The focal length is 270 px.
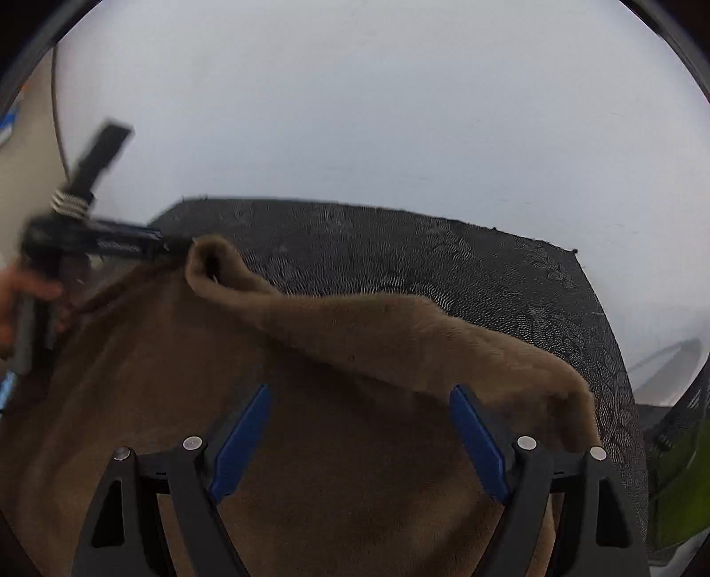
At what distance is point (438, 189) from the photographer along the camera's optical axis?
16.58 inches

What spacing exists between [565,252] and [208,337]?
0.537m

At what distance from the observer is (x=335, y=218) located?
392mm

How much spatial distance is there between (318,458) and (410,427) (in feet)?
0.211

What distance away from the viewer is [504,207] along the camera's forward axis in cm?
40.7

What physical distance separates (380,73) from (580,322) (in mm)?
447

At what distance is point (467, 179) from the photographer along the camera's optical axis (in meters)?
0.394

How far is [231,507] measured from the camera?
0.415 ft

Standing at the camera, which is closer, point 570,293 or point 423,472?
point 423,472

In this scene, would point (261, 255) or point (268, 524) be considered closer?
point (268, 524)

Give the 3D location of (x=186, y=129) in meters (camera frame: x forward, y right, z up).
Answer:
(0.400, -0.361, 0.376)

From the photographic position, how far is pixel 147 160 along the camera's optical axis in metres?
0.457

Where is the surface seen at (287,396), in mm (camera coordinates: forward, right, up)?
(184, -50, -62)

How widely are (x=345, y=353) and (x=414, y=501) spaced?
0.107 meters

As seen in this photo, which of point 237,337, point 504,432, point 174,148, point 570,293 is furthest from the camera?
point 174,148

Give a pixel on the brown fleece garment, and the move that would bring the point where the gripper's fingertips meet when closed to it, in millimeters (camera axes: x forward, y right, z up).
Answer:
(310, 444), offset (34, -32, -52)

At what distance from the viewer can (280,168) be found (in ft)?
1.475

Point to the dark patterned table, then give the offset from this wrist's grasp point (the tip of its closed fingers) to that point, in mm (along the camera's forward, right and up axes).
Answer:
(443, 248), offset (220, 113, 117)

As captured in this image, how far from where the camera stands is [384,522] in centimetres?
12.8
